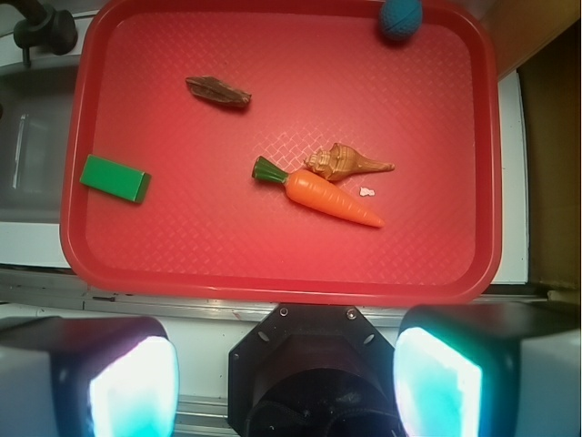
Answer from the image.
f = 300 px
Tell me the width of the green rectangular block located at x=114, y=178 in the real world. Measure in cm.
3.1 cm
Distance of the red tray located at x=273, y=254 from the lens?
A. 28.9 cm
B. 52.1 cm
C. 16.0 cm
A.
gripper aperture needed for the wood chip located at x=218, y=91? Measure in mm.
23 mm
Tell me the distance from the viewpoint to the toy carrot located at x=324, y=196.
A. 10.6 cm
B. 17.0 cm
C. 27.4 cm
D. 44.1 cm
C.
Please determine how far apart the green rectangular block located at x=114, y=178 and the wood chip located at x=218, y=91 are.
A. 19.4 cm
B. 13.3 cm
B.
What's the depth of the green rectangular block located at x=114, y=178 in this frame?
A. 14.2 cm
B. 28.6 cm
B.
